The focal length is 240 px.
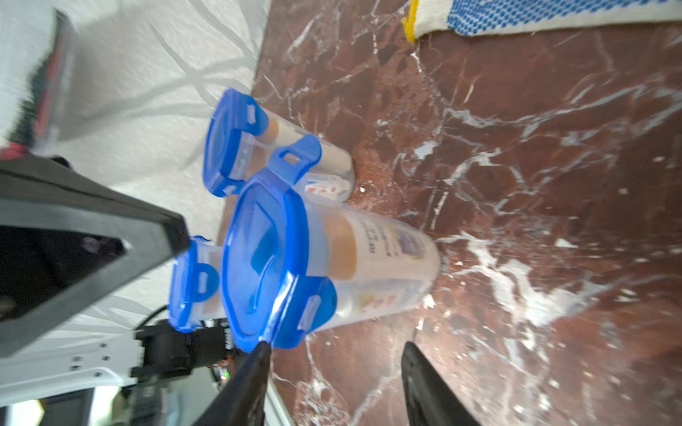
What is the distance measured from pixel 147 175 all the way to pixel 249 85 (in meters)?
0.346

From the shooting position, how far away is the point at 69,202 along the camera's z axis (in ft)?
0.279

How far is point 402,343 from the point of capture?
210 millimetres

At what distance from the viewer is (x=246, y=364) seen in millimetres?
80

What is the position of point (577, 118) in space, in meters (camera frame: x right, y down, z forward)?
(0.150, -0.055, 0.147)

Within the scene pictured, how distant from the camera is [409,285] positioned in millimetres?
170

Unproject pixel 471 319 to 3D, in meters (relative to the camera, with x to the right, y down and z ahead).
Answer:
(0.100, 0.071, 0.174)

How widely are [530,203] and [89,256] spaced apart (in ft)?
0.827

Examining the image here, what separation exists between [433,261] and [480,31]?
0.178 metres

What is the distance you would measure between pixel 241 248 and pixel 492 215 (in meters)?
0.175

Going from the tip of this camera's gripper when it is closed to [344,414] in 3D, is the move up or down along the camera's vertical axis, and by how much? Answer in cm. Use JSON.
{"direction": "down", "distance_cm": 14.1}

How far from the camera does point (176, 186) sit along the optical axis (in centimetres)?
63.5

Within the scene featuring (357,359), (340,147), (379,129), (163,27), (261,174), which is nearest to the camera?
(261,174)

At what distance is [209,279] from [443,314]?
218 millimetres

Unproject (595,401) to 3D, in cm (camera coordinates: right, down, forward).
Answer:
(13.8, 9.2, 12.6)

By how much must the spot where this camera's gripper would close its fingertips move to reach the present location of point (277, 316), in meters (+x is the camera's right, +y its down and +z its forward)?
(-0.024, -0.011, 0.004)

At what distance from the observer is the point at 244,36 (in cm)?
64.3

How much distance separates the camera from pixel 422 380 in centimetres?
7.2

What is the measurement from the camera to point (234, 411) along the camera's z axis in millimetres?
63

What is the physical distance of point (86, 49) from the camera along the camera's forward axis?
1.585 feet

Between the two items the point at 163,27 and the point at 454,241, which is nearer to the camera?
the point at 454,241

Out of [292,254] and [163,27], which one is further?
[163,27]

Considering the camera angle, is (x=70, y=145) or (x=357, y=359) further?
(x=70, y=145)

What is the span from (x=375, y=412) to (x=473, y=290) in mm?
140

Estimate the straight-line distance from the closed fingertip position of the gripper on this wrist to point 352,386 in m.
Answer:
0.188

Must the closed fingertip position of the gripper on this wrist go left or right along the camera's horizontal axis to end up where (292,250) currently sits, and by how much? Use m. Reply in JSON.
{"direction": "left", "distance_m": 0.017}

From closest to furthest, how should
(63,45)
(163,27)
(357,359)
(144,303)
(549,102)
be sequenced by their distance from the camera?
(549,102) < (357,359) < (63,45) < (163,27) < (144,303)
